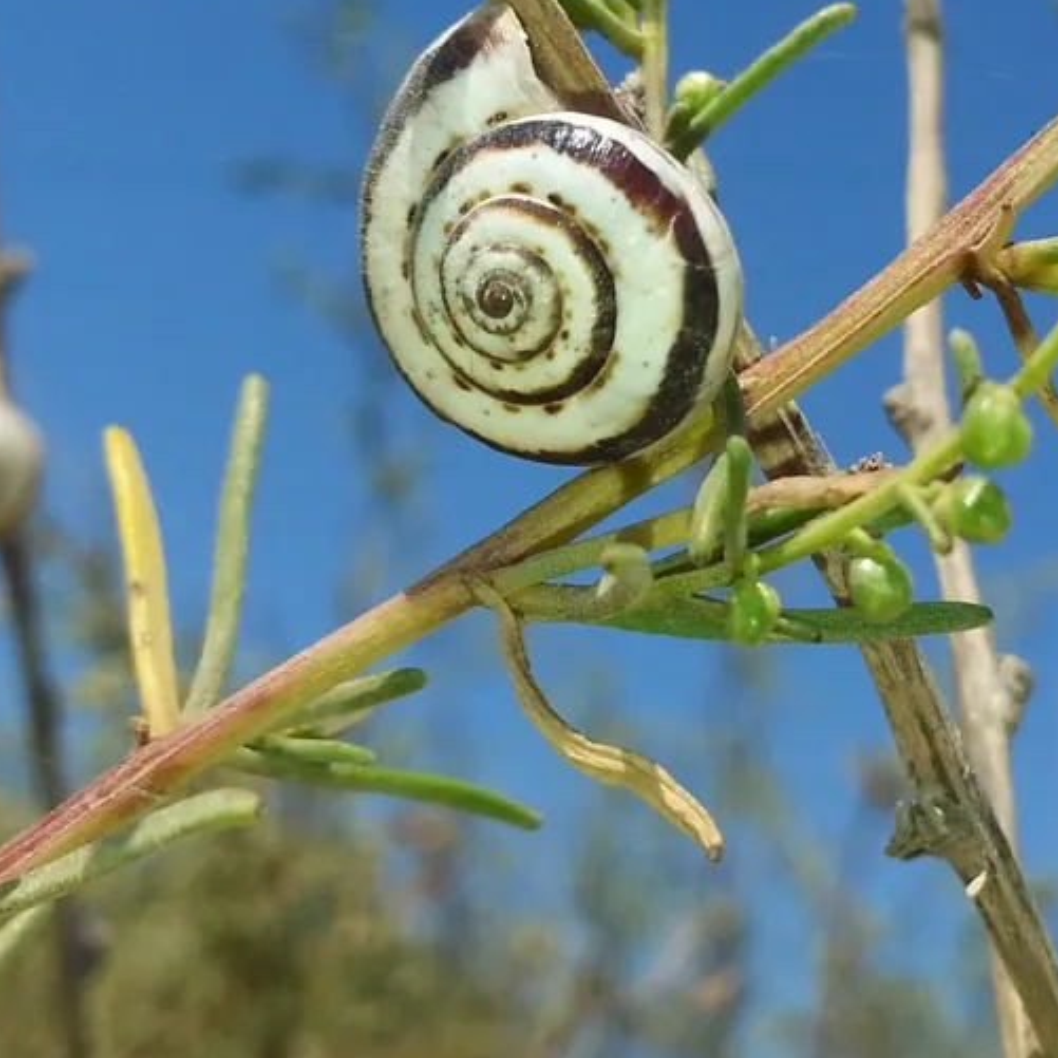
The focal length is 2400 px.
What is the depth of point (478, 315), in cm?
8.8
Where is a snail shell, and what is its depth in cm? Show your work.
Location: (541, 260)
Endpoints: (410, 74), (664, 436)
Size in the image = √((664 − 410)² + (436 − 74)²) = 442 px
Actual size ≈ 1.6 cm
Depth = focal length × actual size / size in the image = 2400 × 1.6 / 442 = 8.7 cm
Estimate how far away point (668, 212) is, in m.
0.084
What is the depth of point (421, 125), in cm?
9.0
